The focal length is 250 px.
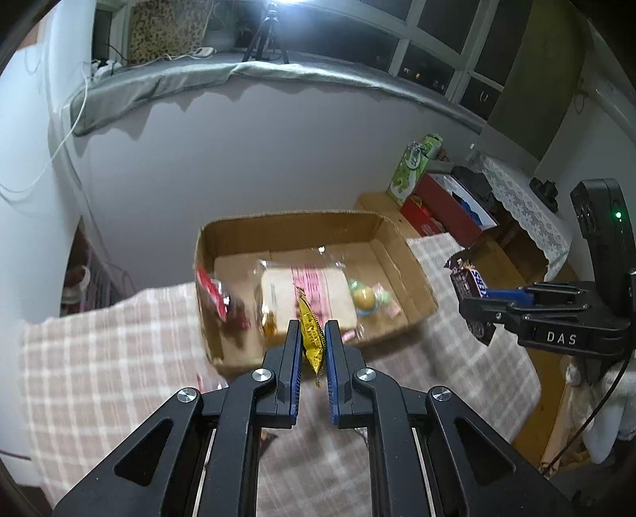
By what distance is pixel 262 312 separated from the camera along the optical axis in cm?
23.3

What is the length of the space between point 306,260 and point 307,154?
464 mm

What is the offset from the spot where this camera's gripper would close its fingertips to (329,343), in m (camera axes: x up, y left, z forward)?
(0.000, -0.007, -0.026)

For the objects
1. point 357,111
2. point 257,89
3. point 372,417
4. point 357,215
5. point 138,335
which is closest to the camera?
point 372,417

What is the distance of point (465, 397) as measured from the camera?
9.90 inches

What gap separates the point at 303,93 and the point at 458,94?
181.4 cm

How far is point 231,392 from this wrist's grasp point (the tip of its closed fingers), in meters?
0.068

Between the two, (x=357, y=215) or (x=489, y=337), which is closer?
(x=489, y=337)

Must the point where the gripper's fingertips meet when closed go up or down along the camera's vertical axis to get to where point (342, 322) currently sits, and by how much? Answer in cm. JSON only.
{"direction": "down", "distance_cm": 2.7}

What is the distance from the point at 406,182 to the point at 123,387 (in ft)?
3.267

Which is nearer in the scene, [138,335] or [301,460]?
[301,460]

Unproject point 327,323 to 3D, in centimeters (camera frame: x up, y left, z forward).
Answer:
(-2.9, -0.7, 11.7)

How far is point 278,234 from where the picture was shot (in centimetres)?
31.4

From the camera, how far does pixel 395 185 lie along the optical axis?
0.918 meters

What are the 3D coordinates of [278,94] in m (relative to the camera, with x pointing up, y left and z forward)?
(0.415, 0.084, 0.491)

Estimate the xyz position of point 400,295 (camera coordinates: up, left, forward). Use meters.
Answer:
(-0.043, -0.122, 0.324)

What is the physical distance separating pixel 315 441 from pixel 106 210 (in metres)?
0.727

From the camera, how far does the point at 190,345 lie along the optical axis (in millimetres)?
235

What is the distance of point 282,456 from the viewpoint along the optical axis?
0.185 meters

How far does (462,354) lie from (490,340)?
17.5 cm

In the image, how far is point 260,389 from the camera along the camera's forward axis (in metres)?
0.072

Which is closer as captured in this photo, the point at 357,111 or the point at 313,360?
the point at 313,360

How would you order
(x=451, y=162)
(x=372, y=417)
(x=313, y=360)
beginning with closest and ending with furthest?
(x=372, y=417), (x=313, y=360), (x=451, y=162)

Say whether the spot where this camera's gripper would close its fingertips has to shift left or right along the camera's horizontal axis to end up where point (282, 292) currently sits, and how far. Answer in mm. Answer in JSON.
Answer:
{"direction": "left", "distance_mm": 31}

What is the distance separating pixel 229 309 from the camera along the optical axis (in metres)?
0.219

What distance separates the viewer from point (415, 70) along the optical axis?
1.205m

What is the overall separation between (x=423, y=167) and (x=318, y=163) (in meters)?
0.388
